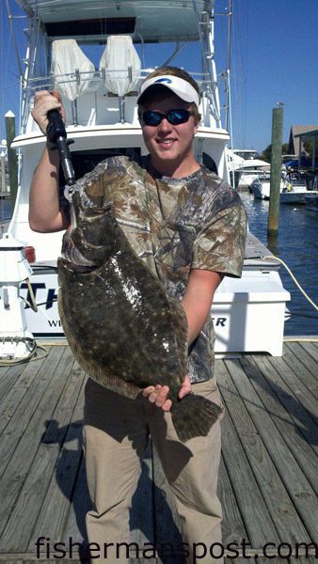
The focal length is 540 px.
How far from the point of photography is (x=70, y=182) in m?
2.22

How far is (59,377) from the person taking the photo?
208 inches

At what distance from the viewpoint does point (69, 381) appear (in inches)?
204

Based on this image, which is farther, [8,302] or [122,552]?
[8,302]

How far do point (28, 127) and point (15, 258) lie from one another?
3642mm

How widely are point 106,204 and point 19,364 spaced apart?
381cm

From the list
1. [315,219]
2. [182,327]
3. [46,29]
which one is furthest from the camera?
[315,219]

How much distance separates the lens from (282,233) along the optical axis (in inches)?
1003

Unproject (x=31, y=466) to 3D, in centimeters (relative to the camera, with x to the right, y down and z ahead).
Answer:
(-87, 126, 366)

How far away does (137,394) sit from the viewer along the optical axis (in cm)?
204

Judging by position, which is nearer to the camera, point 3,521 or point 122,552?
point 122,552

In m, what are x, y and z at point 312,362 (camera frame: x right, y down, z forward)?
(1.62, 0.85, 5.66)

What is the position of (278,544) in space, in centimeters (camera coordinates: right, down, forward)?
(65, 143, 291)

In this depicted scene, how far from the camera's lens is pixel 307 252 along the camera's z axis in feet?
67.4

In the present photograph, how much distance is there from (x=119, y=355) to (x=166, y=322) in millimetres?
217

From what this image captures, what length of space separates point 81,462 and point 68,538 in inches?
30.3

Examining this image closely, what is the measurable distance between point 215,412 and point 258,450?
199 cm

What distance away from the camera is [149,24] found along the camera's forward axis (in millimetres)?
8898

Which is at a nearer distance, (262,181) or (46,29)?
(46,29)

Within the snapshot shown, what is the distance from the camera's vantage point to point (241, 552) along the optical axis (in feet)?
9.41

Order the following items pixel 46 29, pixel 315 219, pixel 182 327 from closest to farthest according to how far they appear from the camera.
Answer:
1. pixel 182 327
2. pixel 46 29
3. pixel 315 219

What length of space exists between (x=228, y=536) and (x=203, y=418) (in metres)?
1.31

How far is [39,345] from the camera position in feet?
20.1
